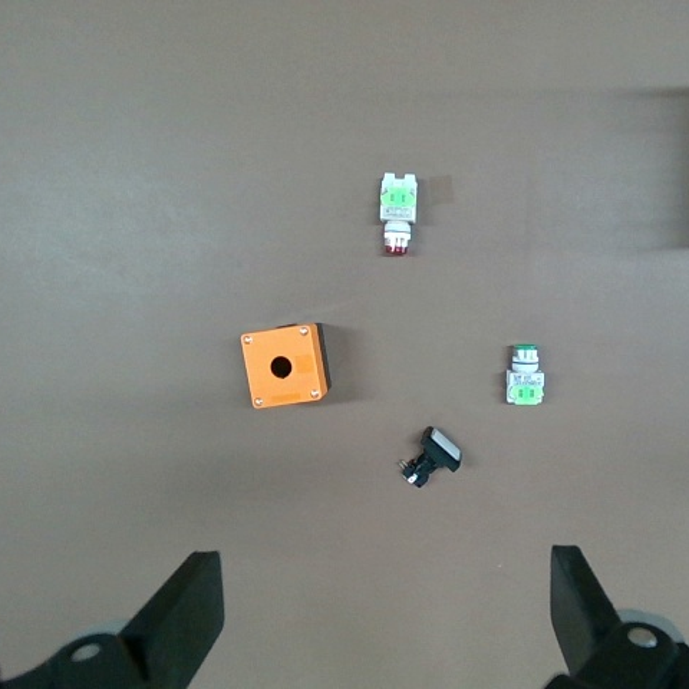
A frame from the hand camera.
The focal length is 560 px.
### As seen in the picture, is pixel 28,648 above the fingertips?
no

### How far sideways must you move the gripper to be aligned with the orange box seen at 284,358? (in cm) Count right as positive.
-13.2

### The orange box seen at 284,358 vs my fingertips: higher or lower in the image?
higher

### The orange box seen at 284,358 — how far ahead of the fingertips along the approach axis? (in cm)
40.0

